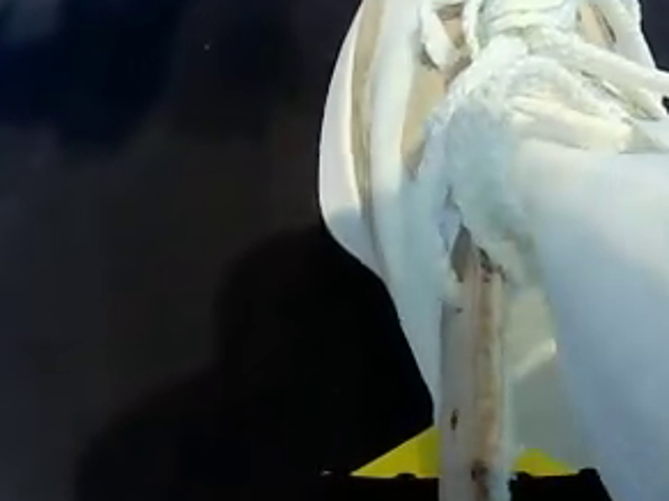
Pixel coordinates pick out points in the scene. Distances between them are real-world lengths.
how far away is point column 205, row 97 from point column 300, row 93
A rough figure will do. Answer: 41 mm.
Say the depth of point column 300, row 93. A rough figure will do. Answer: 190 mm.
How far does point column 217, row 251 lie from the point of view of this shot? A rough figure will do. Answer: 185 mm.
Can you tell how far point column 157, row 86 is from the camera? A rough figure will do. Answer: 198 mm.
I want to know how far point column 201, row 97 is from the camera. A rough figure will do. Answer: 195 mm.
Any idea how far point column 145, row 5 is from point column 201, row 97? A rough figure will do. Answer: 68 mm.
